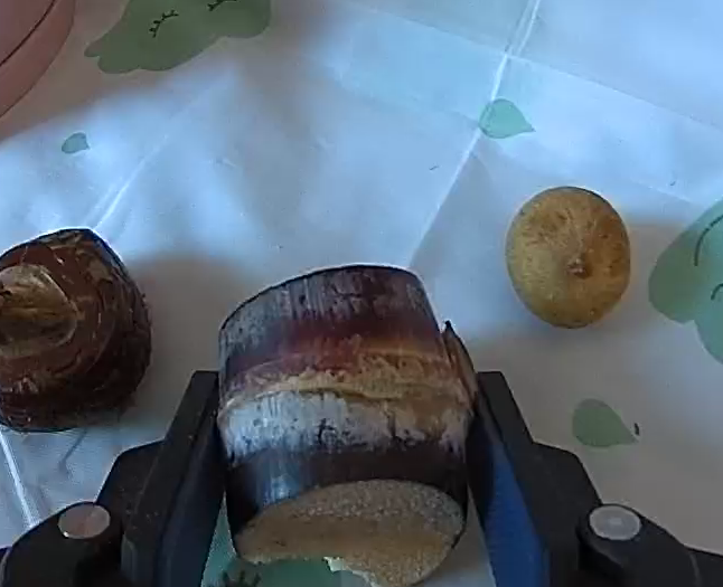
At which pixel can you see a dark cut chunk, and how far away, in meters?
(343, 412), 0.094 meters

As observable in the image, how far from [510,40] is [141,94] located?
4.03 inches

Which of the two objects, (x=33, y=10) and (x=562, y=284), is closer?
(x=562, y=284)

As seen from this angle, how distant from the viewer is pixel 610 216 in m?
0.133

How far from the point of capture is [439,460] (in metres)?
0.096

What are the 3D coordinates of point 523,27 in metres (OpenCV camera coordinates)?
(0.045, -0.071, 0.173)

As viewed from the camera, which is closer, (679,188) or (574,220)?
(574,220)

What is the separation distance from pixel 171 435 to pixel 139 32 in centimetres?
14.2

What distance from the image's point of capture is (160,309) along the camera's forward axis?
140 mm

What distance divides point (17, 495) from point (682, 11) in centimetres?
19.8

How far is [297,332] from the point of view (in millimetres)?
101

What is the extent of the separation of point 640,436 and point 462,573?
0.150 feet

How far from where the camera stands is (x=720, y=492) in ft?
0.403

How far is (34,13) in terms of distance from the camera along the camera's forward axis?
0.575 feet

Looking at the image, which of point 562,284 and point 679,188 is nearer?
point 562,284

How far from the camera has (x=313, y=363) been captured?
9.7 cm

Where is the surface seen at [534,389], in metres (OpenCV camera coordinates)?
(0.035, 0.020, 0.136)

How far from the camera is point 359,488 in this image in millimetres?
91
